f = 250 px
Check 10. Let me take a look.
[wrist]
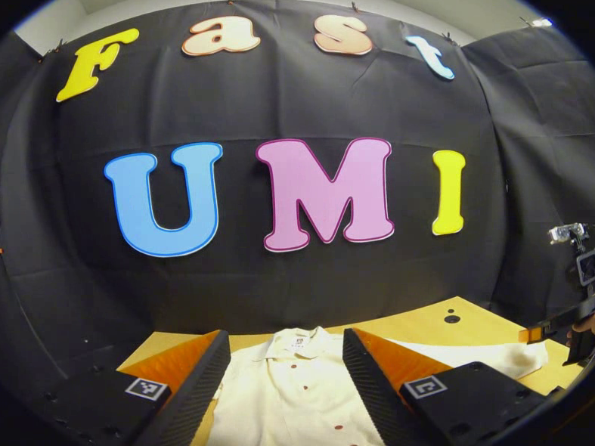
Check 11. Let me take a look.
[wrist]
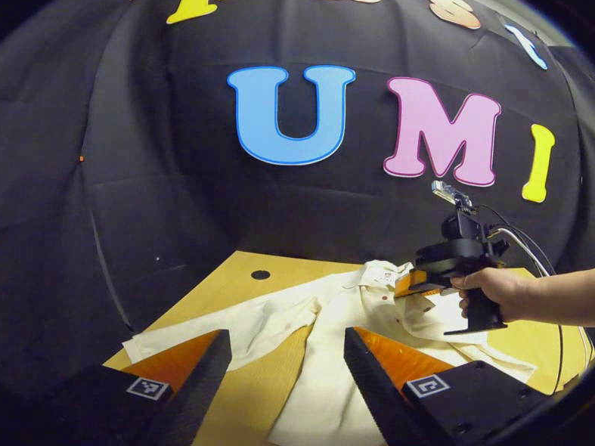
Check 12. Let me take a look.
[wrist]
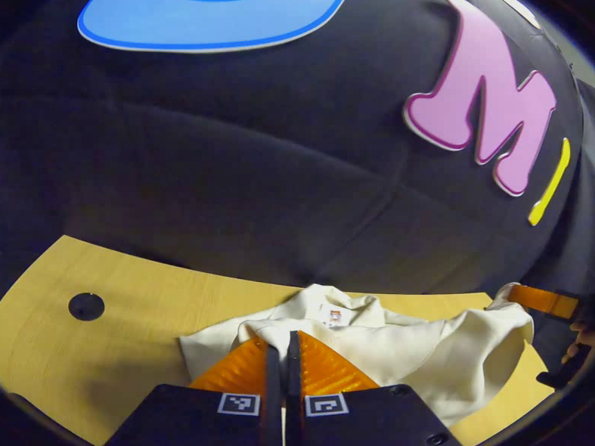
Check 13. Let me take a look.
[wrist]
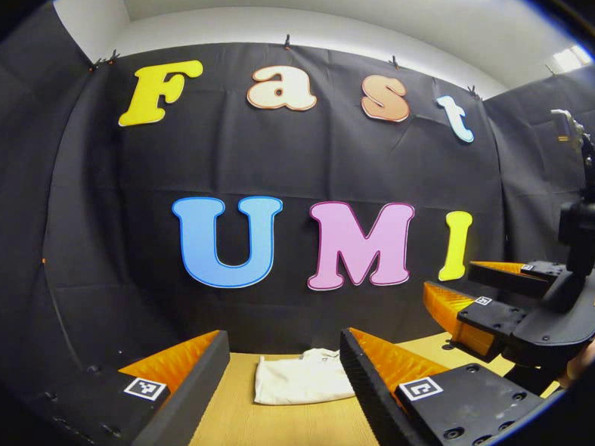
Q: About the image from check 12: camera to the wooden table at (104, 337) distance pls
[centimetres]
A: 22.9 cm
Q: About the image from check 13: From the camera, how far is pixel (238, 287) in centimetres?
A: 77.2 cm
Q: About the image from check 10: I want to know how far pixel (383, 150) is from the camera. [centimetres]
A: 61.2 cm
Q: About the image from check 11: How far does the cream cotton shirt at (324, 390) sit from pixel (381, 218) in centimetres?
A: 51.4 cm
